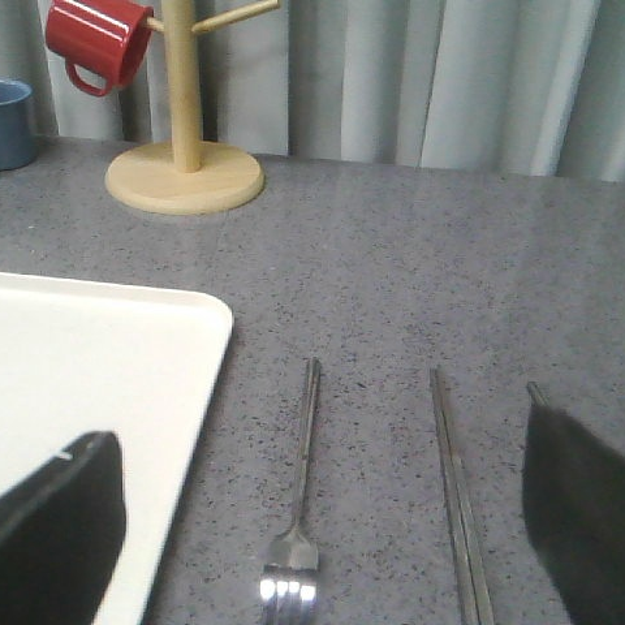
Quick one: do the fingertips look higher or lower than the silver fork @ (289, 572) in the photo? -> higher
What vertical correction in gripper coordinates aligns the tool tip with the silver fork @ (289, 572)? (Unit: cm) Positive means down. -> 15.1
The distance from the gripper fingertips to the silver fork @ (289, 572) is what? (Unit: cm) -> 20.3
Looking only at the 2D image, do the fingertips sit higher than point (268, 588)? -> yes
